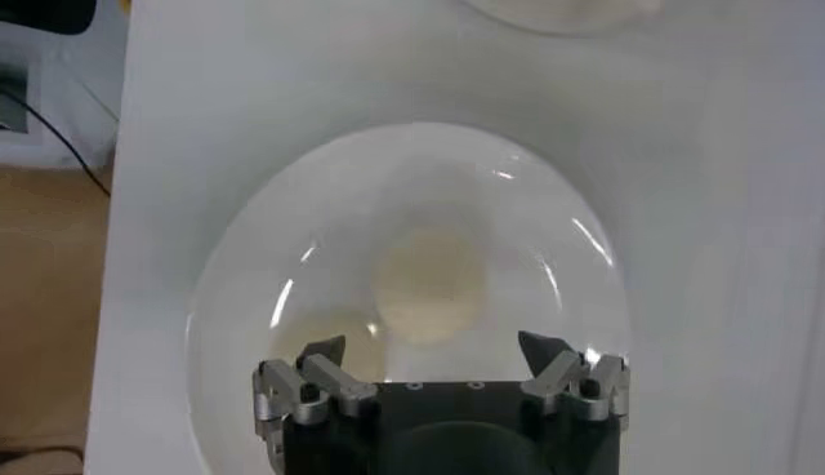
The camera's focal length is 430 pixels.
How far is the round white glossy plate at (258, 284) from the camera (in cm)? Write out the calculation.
Actual size ≈ 28.8 cm
Opposite edges: (186, 344), (590, 210)
Size in pixels = √((590 − 186)² + (344 − 210)²) = 426 px
Depth = focal length × actual size ÷ size in pixels = 430 × 28.8 ÷ 426 = 29.1 cm
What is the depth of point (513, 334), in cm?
32.0
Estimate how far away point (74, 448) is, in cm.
91.1
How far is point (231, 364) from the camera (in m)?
0.27
